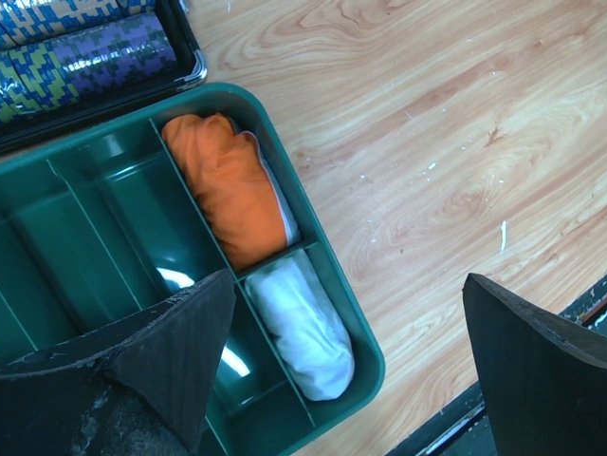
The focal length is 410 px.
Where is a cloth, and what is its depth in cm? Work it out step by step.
Pixel: (284, 289)
Endpoints: (271, 264), (340, 394)
Span in pixels = sqrt((340 - 271)^2 + (394 - 264)^2) = 147 px
True span ≈ 10.8 cm
Distance from the camera = focal length * true span / span in pixels = 410 * 10.8 / 147 = 30.1 cm
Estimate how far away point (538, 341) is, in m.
0.092
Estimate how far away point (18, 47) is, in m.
0.255
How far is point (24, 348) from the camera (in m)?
0.293
